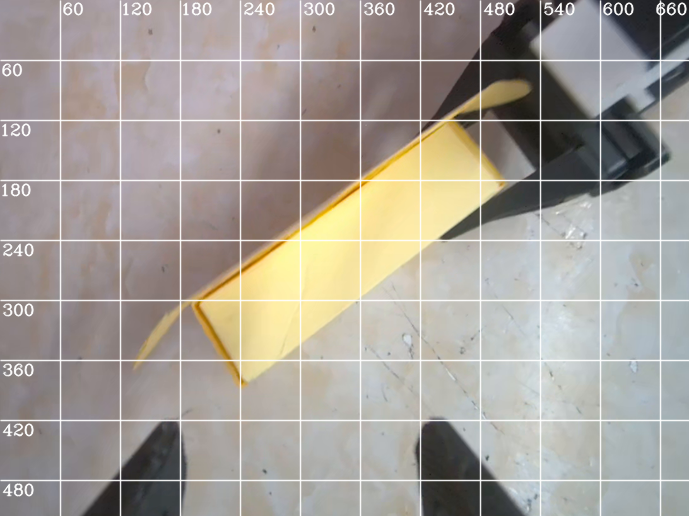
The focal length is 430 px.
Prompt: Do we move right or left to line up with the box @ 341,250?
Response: Right.

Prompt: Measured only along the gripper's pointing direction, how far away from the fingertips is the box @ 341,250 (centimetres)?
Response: 10.4cm.

